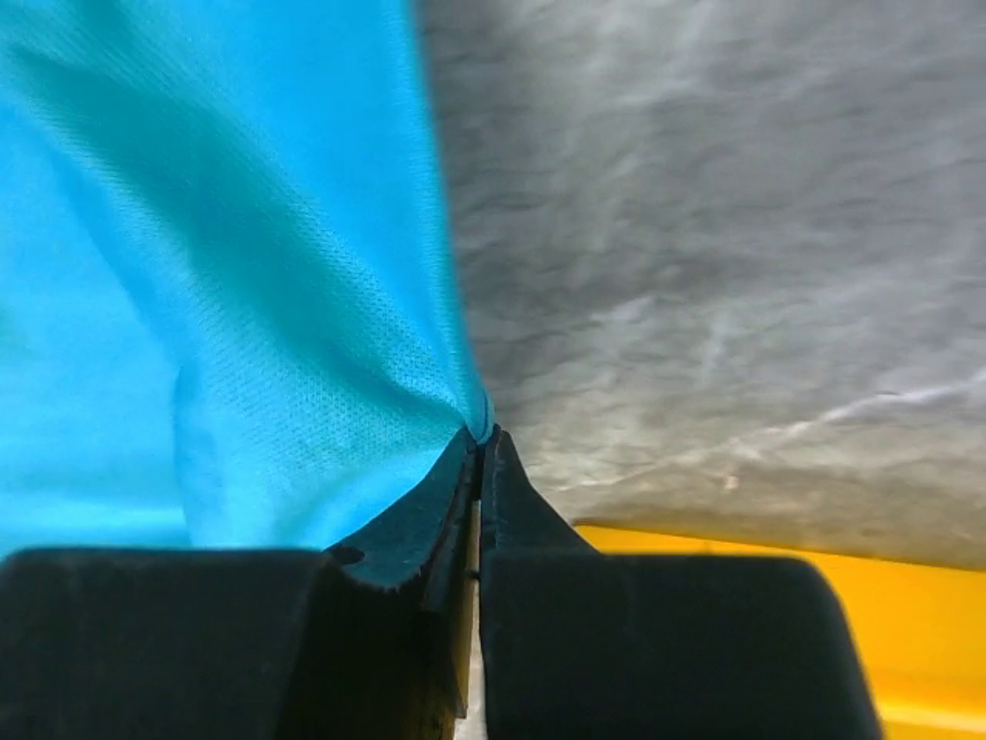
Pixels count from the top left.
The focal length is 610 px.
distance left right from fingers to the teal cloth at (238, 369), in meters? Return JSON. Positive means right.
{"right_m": -0.074}
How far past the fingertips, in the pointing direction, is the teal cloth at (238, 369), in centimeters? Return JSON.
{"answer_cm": 3.1}
